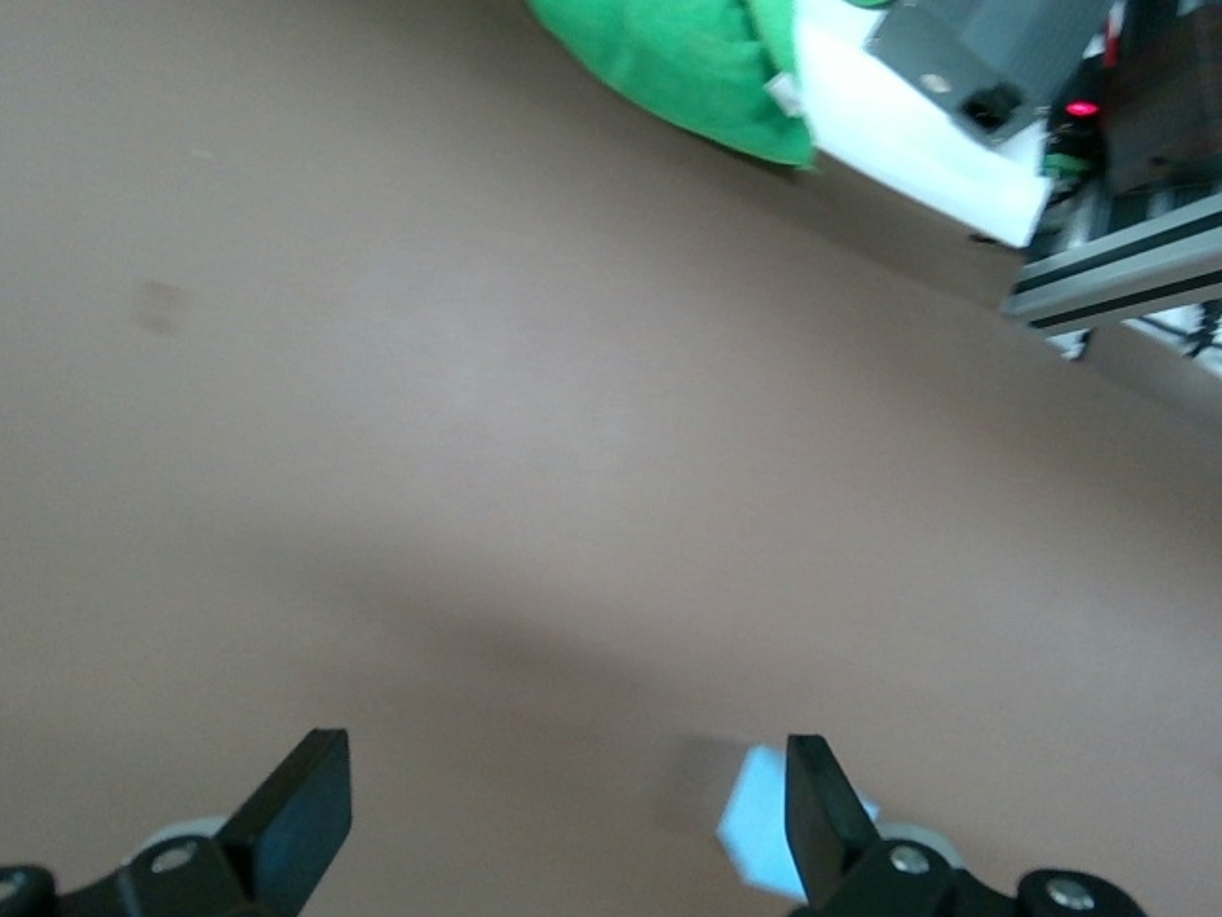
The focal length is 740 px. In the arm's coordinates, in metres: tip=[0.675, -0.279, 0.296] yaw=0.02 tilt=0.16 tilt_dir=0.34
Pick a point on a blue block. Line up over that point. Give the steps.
Blue block: pixel (766, 843)
Spot straight below the gripper: (528, 549)
Error right in the picture ≈ 0.151 m
Error up in the picture ≈ -0.201 m
Picture right, in the arm's axes = (cos(yaw), sin(yaw)) = (cos(0.02), sin(0.02)) = (1.000, 0.020)
Picture up, in the arm's axes = (-sin(yaw), cos(yaw)) = (-0.020, 1.000)
Move = error right · picture right + error up · picture up = 0.151 · (1.000, 0.020) + (-0.201) · (-0.020, 1.000) = (0.155, -0.198) m
New position = tip + move = (0.675, -0.279) + (0.155, -0.198) = (0.830, -0.477) m
Distance to move = √(0.155² + (-0.198)²) = 0.251 m
Lined up before the move (within 0.02 m)? 0.251 ≥ 0.02, so no
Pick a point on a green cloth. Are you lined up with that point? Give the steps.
Green cloth: pixel (671, 77)
Spot straight below the gripper: (528, 549)
Error right in the picture ≈ 0.083 m
Error up in the picture ≈ 0.271 m
Picture right, in the arm's axes = (cos(yaw), sin(yaw)) = (cos(0.02), sin(0.02)) = (1.000, 0.020)
Picture up, in the arm's axes = (-sin(yaw), cos(yaw)) = (-0.020, 1.000)
Move = error right · picture right + error up · picture up = 0.083 · (1.000, 0.020) + 0.271 · (-0.020, 1.000) = (0.078, 0.273) m
New position = tip + move = (0.675, -0.279) + (0.078, 0.273) = (0.753, -0.006) m
Distance to move = √(0.078² + 0.273²) = 0.284 m
Lined up (within 0.02 m)? 0.284 ≥ 0.02, so no
